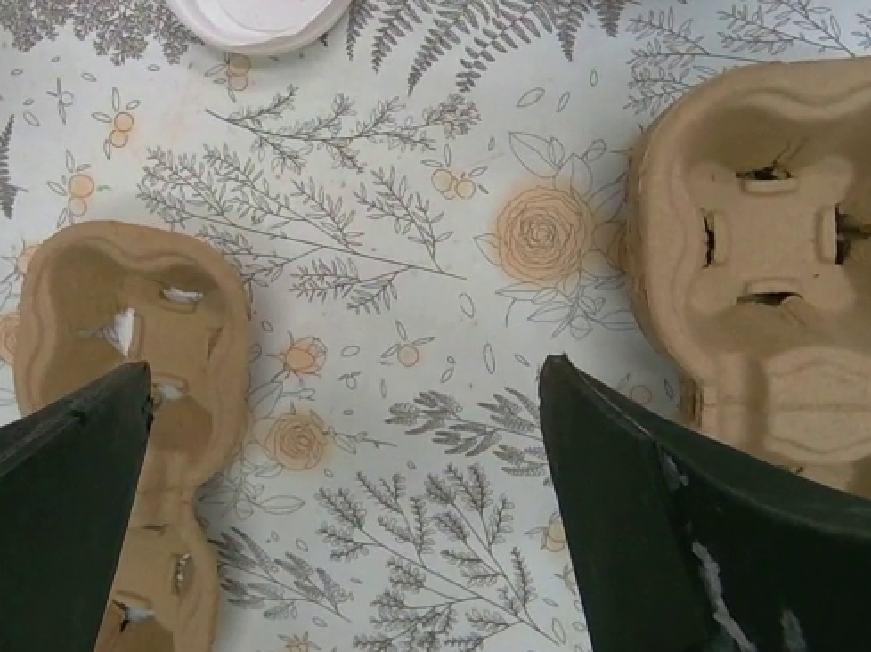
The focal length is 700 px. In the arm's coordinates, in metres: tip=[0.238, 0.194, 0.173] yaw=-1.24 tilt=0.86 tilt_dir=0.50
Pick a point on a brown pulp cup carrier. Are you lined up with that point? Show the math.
Brown pulp cup carrier: pixel (114, 291)
Going straight down, the gripper lands at: (420, 325)
Gap right in the picture ~ -0.137 m
Gap up in the picture ~ 0.013 m
Picture right, in the arm's axes = (cos(yaw), sin(yaw)) = (cos(-1.24), sin(-1.24)) = (0.325, -0.946)
Picture up, in the arm's axes = (-sin(yaw), cos(yaw)) = (0.946, 0.325)
Move = gap right * picture right + gap up * picture up = -0.137 * (0.325, -0.946) + 0.013 * (0.946, 0.325) = (-0.032, 0.134) m
Goal = tip + move = (0.238, 0.194) + (-0.032, 0.134) = (0.206, 0.328) m
Distance to move = sqrt((-0.032)**2 + 0.134**2) = 0.138 m
Lined up (within 0.02 m)? 0.138 >= 0.02, so no
